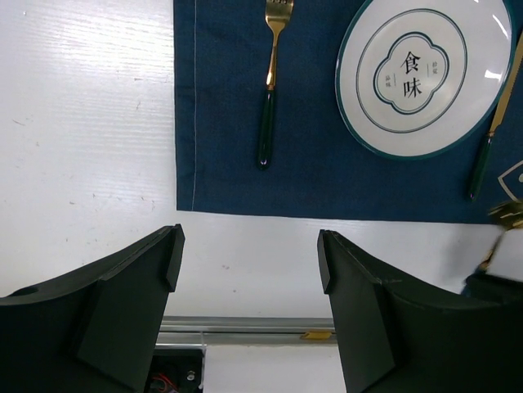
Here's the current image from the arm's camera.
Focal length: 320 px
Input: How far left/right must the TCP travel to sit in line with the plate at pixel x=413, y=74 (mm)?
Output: right: 159
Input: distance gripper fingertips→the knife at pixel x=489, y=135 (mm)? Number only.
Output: 351
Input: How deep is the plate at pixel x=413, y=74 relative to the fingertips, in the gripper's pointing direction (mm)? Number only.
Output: 225
